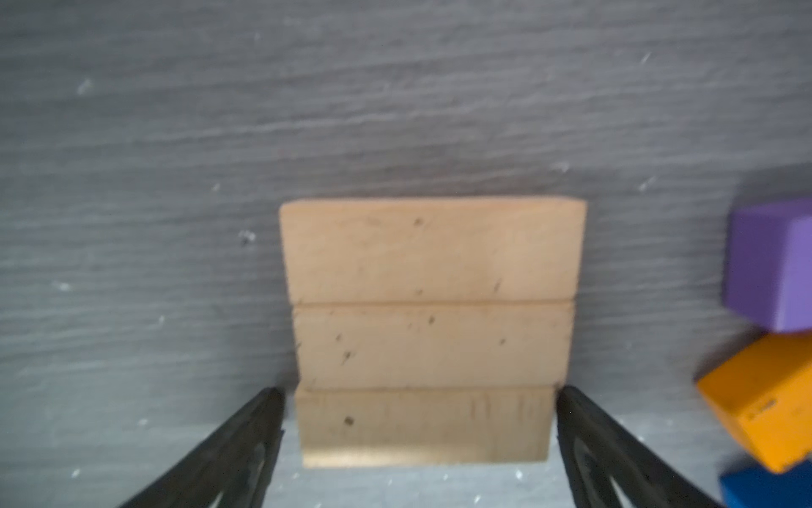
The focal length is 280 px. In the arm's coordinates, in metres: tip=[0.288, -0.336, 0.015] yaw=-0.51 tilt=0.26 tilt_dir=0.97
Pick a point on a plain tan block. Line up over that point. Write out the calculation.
Plain tan block: pixel (387, 427)
Where the gripper would land: (412, 407)
Error right in the picture ≈ -0.007 m
Error up in the picture ≈ 0.003 m
Picture right, in the arm's axes = (cos(yaw), sin(yaw)) = (cos(-0.51), sin(-0.51)) = (0.873, -0.488)
Picture up, in the arm's axes = (-sin(yaw), cos(yaw)) = (0.488, 0.873)
Move = error right · picture right + error up · picture up = -0.007 · (0.873, -0.488) + 0.003 · (0.488, 0.873) = (-0.005, 0.006) m
Goal = tip + move = (0.288, -0.336) + (-0.005, 0.006) = (0.283, -0.330) m
Distance to move = √((-0.005)² + 0.006²) = 0.008 m
Already lined up (within 0.02 m)? 0.008 < 0.02, so yes
